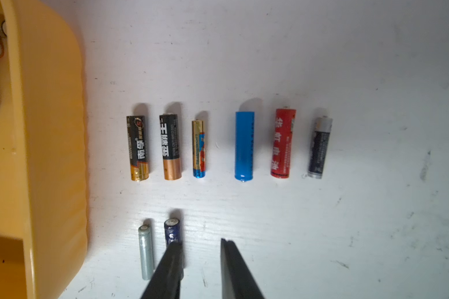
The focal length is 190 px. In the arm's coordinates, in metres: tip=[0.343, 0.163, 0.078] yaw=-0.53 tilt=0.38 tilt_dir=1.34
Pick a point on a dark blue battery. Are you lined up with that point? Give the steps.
Dark blue battery: at (243, 117)
Spot straight below the gripper: (208, 197)
Offset right in the image ≈ 0.026 m
Offset up in the image ≈ 0.063 m
Image right, in the arm's axes = (cos(yaw), sin(yaw)) = (cos(-0.53), sin(-0.53)) = (0.863, -0.506)
Image up, in the arm's axes = (-sin(yaw), cos(yaw)) = (0.506, 0.863)
Move = offset right × image right + offset up × image up = 0.026 × (0.863, -0.506) + 0.063 × (0.506, 0.863) = (0.054, 0.041) m
New position = tip + move = (0.343, 0.163) + (0.054, 0.041) = (0.397, 0.204) m
Distance to move = √(0.054² + 0.041²) = 0.068 m
Lined up (within 0.02 m)? 0.068 ≥ 0.02, so no
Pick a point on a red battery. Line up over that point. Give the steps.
Red battery: at (286, 114)
Spot straight below the gripper: (208, 197)
Offset right in the image ≈ 0.054 m
Offset up in the image ≈ 0.064 m
Image right, in the arm's axes = (cos(yaw), sin(yaw)) = (cos(-0.53), sin(-0.53)) = (0.863, -0.506)
Image up, in the arm's axes = (-sin(yaw), cos(yaw)) = (0.506, 0.863)
Move = offset right × image right + offset up × image up = 0.054 × (0.863, -0.506) + 0.064 × (0.506, 0.863) = (0.079, 0.028) m
New position = tip + move = (0.343, 0.163) + (0.079, 0.028) = (0.422, 0.191) m
Distance to move = √(0.079² + 0.028²) = 0.084 m
Lined up to begin with (within 0.02 m)? 0.084 ≥ 0.02, so no
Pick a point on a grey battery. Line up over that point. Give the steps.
Grey battery: at (322, 130)
Spot straight below the gripper: (208, 197)
Offset right in the image ≈ 0.082 m
Offset up in the image ≈ 0.055 m
Image right, in the arm's axes = (cos(yaw), sin(yaw)) = (cos(-0.53), sin(-0.53)) = (0.863, -0.506)
Image up, in the arm's axes = (-sin(yaw), cos(yaw)) = (0.506, 0.863)
Move = offset right × image right + offset up × image up = 0.082 × (0.863, -0.506) + 0.055 × (0.506, 0.863) = (0.099, 0.006) m
New position = tip + move = (0.343, 0.163) + (0.099, 0.006) = (0.442, 0.169) m
Distance to move = √(0.099² + 0.006²) = 0.099 m
Lined up to begin with (within 0.02 m)? 0.099 ≥ 0.02, so no
